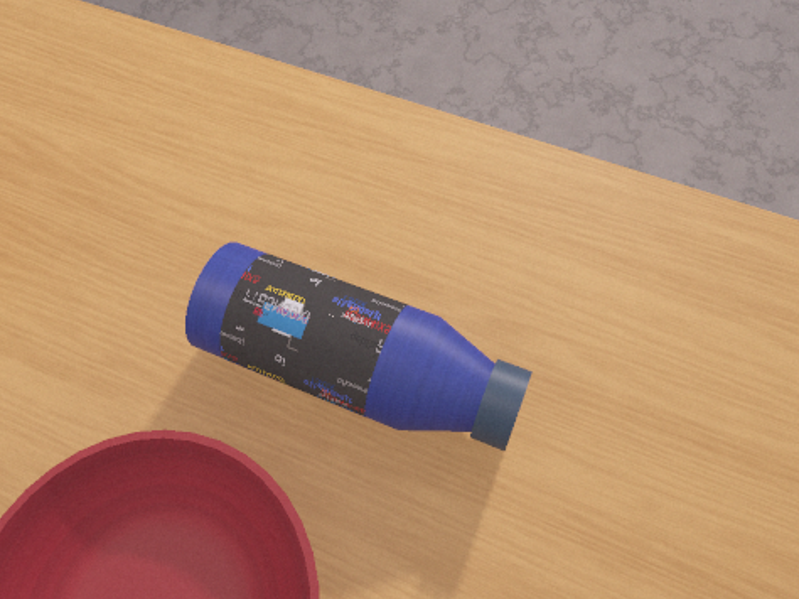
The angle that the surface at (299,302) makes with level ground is 4°.
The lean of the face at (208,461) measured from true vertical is 35°.
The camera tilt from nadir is 24°.
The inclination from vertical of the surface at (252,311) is 70°.
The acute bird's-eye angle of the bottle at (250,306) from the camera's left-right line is 22°.
